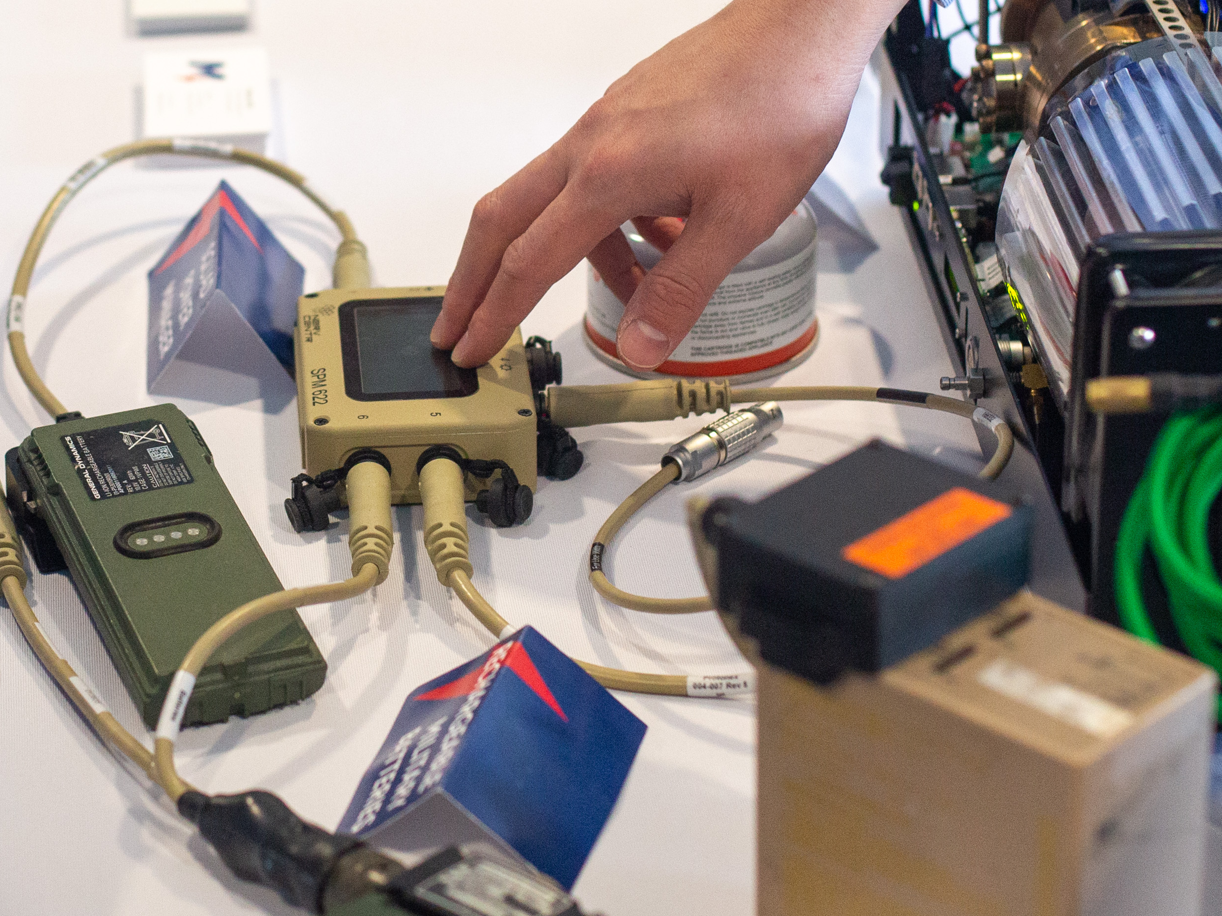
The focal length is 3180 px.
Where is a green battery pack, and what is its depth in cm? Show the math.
Location: (158, 558)
Edges: (52, 422), (276, 706)
Span in pixels = √((276 - 52)² + (706 - 422)²) = 362 px
Real span ≈ 14.2 cm
Depth = focal length × real span / span in pixels = 3180 × 14.2 / 362 = 124.7 cm
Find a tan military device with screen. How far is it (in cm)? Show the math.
Location: (407, 395)
Edges: (296, 336), (533, 459)
Span in pixels = √((533 - 296)² + (459 - 336)²) = 267 px
Real span ≈ 10.9 cm
Depth = focal length × real span / span in pixels = 3180 × 10.9 / 267 = 129.8 cm
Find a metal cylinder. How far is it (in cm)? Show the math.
Location: (736, 311)
Edges: (588, 343), (815, 289)
Span in pixels = √((815 - 588)² + (343 - 289)²) = 233 px
Real span ≈ 10.0 cm
Depth = focal length × real span / span in pixels = 3180 × 10.0 / 233 = 136.5 cm
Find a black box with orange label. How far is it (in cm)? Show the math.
Location: (864, 561)
Edges: (716, 588), (1029, 531)
Span in pixels = √((1029 - 716)² + (588 - 531)²) = 318 px
Real span ≈ 10.0 cm
Depth = focal length × real span / span in pixels = 3180 × 10.0 / 318 = 100.0 cm
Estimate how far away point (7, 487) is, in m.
1.306
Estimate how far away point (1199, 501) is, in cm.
106.7
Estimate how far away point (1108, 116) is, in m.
1.227
